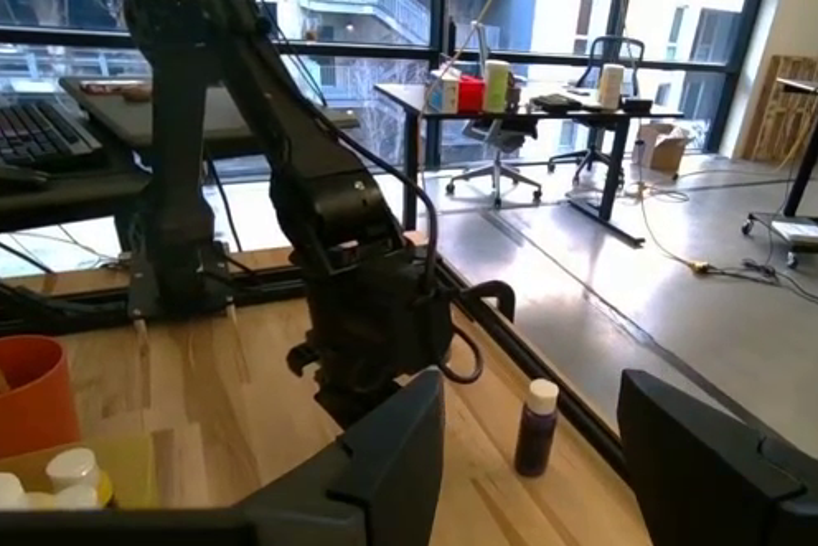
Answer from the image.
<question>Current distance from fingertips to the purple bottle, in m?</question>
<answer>about 0.389 m</answer>
